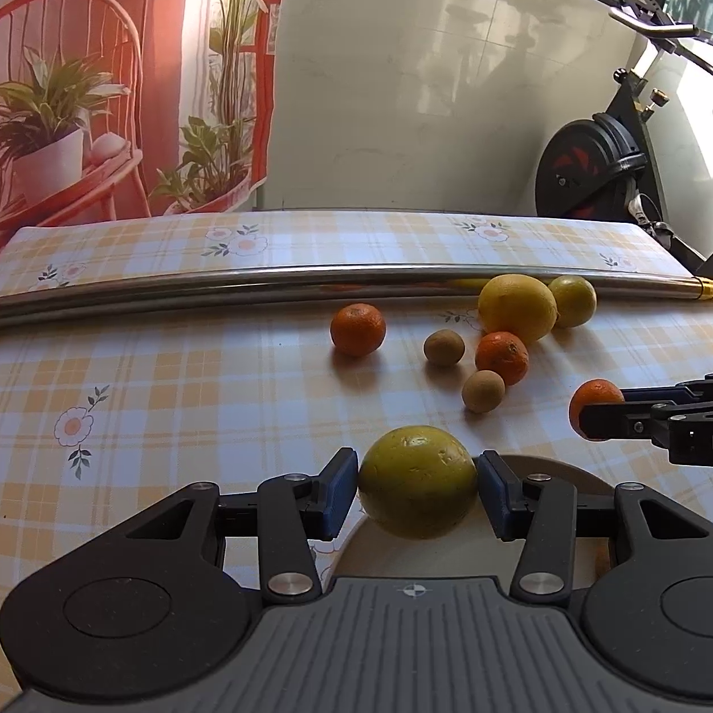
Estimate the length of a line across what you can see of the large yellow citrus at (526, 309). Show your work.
True size ≈ 6.2 cm
Opposite edges: (479, 296), (556, 318)
Size in the image = √((556 − 479)² + (318 − 296)²) = 80 px
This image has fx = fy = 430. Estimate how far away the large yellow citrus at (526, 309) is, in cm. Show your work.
Distance from the camera = focal length × true size / size in the image = 430 × 6.2 / 80 = 33.3 cm
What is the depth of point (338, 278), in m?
0.318
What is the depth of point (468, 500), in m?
0.131
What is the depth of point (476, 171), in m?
1.474
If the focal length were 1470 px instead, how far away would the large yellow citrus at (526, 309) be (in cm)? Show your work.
Distance from the camera = focal length × true size / size in the image = 1470 × 6.2 / 80 = 113.9 cm
